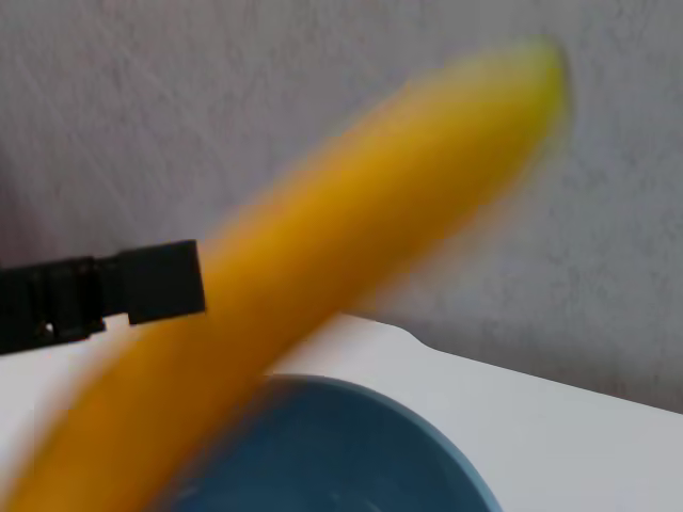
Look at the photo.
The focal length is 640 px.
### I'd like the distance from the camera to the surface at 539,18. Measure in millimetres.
477 mm

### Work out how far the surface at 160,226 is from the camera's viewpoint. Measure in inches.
32.6 in

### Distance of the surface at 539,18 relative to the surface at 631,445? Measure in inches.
12.6 in

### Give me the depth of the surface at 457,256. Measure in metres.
0.596 m

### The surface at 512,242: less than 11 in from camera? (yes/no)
no

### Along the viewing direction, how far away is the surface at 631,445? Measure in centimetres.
47.7 cm

